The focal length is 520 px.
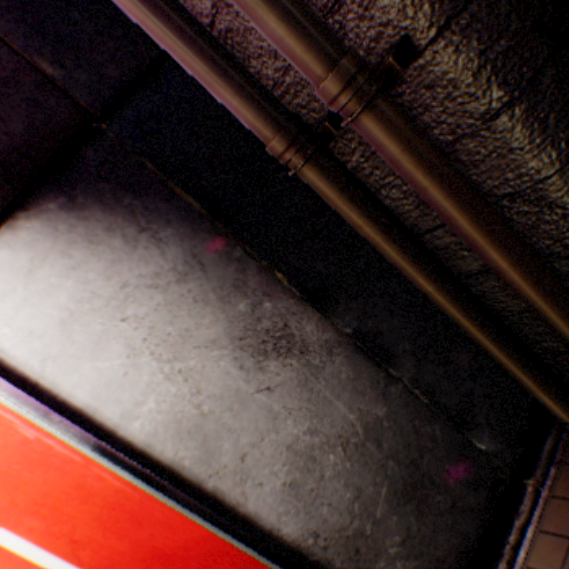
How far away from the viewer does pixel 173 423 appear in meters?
3.55

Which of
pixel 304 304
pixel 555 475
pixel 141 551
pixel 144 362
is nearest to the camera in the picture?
pixel 141 551

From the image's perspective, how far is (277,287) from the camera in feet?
13.5

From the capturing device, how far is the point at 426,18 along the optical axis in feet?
7.24

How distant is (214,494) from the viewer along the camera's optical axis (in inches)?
140

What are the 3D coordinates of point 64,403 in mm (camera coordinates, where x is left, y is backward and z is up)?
(1364, -3293, -759)

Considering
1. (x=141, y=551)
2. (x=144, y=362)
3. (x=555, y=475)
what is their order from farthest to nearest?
(x=555, y=475), (x=144, y=362), (x=141, y=551)

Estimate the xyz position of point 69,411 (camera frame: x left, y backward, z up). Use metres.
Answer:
(1.34, -3.29, -0.81)

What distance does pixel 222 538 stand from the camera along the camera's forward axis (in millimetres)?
2841

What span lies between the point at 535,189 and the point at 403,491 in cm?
277

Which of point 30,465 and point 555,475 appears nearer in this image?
point 30,465

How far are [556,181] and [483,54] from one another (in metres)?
0.66

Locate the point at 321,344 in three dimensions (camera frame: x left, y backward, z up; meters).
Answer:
(-0.31, -4.15, -0.50)

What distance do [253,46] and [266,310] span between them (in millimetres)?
1848

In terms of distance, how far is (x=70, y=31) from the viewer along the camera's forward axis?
12.6 ft

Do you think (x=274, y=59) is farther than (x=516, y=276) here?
Yes

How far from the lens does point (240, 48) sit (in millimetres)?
2872

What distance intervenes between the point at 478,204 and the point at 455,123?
0.40 metres

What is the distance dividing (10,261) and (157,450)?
1498 mm

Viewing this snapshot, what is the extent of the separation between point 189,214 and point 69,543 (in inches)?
89.9

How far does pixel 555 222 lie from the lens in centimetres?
255

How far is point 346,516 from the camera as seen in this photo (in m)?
3.89
